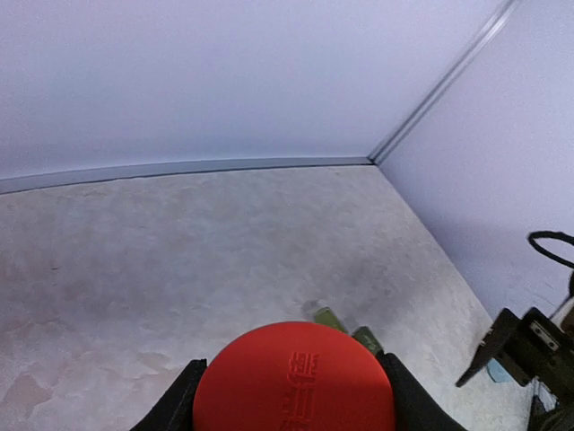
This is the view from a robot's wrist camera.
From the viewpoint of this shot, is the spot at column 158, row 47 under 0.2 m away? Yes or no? no
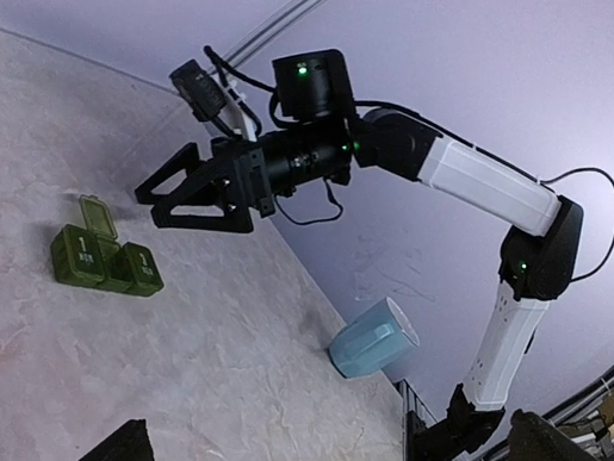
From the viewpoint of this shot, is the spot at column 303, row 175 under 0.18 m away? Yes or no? no
